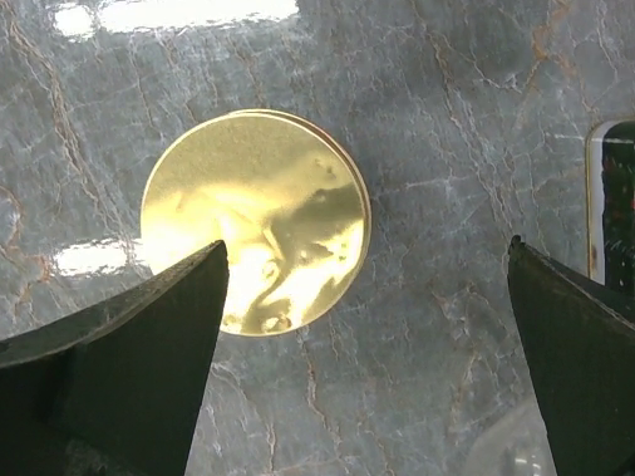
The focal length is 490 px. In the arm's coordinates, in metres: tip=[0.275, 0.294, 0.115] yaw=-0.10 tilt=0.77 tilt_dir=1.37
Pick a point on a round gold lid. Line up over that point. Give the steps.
Round gold lid: at (255, 178)
Where the gripper would land: (360, 239)
Gap right in the picture ≈ -0.036 m
Gap up in the picture ≈ 0.022 m
Picture right, in the arm's axes = (cos(yaw), sin(yaw)) = (cos(-0.10), sin(-0.10)) = (0.995, -0.100)
Picture up, in the arm's axes = (-sin(yaw), cos(yaw)) = (0.100, 0.995)
Move = gap right × picture right + gap up × picture up = -0.036 × (0.995, -0.100) + 0.022 × (0.100, 0.995) = (-0.034, 0.025) m
Goal = tip + move = (0.275, 0.294) + (-0.034, 0.025) = (0.241, 0.319) m
Distance to move = √((-0.034)² + 0.025²) = 0.042 m
Already lined up (within 0.02 m)? 0.042 ≥ 0.02, so no
